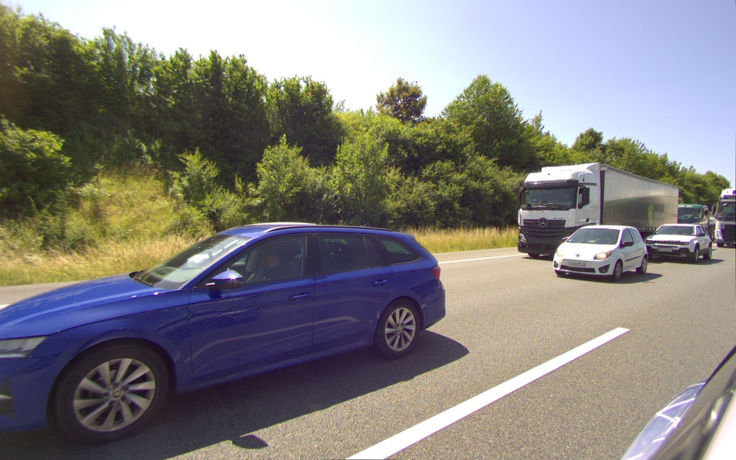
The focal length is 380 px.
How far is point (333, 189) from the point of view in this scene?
21.8 metres

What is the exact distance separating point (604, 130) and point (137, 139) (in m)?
60.7

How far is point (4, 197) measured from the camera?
42.9 ft

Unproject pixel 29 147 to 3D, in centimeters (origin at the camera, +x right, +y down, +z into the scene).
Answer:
(-1261, -286, 1438)

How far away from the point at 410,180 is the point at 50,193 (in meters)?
18.8

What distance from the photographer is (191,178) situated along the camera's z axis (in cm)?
1770

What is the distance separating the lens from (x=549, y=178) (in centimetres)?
1577

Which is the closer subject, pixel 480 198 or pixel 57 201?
pixel 57 201

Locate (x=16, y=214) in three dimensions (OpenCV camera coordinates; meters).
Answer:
(-12.94, -0.39, 14.19)

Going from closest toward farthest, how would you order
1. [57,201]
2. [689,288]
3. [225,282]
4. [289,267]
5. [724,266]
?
[289,267] < [225,282] < [689,288] < [724,266] < [57,201]

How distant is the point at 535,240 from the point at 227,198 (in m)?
13.8

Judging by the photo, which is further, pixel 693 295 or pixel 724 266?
pixel 724 266

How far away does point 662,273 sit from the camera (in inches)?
453

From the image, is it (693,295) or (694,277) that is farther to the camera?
(694,277)

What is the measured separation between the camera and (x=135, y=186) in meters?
17.8

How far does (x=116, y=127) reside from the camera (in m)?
21.1

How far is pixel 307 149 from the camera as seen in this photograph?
1125 inches

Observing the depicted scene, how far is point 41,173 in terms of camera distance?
14326mm

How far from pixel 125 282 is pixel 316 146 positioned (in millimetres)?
23108

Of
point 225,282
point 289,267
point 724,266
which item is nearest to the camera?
point 289,267

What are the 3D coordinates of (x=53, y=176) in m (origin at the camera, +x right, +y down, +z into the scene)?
(-11.96, -1.83, 14.72)

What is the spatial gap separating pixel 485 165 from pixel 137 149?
2420cm

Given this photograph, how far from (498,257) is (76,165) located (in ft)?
64.0
